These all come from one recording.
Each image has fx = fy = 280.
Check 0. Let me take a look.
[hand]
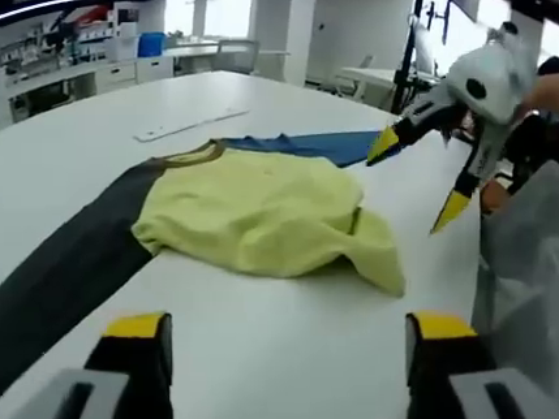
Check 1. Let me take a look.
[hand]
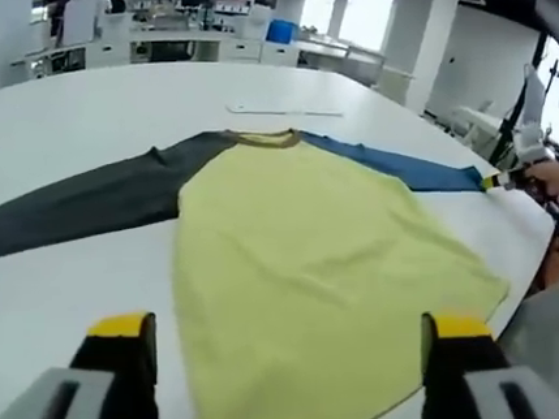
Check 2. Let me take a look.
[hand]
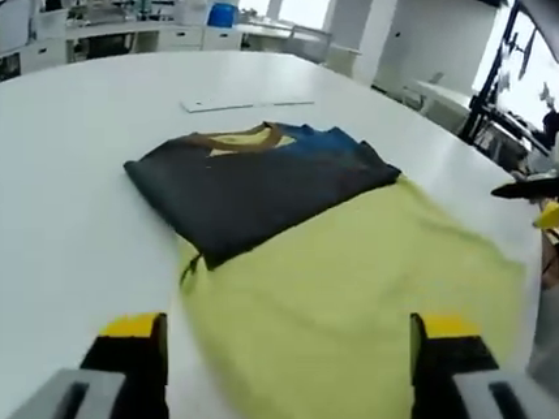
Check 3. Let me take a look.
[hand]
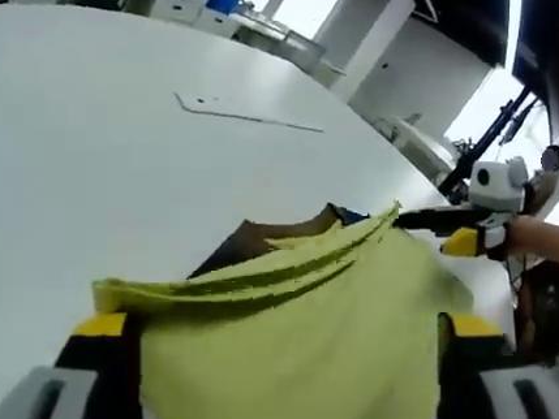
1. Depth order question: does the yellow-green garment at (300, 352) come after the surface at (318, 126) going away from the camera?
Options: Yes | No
No
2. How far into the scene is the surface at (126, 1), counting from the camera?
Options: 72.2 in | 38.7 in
72.2 in
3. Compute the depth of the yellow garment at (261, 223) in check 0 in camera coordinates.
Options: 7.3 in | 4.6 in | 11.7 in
11.7 in
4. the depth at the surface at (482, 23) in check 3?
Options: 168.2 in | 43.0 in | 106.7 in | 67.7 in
106.7 in
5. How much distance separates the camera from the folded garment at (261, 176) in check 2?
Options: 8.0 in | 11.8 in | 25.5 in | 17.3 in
11.8 in
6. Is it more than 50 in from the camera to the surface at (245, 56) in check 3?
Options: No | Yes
No
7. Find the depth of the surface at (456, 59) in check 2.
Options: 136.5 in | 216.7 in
136.5 in
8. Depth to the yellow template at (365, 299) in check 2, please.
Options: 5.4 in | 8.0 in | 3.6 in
8.0 in
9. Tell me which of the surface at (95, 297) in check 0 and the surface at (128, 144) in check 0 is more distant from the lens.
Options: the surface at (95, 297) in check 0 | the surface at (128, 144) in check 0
the surface at (128, 144) in check 0
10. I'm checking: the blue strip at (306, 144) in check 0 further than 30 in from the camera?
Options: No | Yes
No
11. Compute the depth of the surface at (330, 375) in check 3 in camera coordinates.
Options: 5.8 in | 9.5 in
5.8 in
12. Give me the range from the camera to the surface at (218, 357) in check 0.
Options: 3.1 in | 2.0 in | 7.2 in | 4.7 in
7.2 in
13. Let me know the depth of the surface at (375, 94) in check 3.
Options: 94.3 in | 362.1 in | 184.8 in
184.8 in
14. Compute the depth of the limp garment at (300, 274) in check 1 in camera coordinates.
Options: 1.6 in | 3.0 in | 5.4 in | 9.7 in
9.7 in
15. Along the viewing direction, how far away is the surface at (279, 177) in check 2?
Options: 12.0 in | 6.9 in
12.0 in
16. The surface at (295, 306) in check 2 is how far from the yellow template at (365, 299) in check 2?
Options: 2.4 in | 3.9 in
2.4 in
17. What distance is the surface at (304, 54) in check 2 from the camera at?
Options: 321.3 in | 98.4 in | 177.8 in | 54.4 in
98.4 in
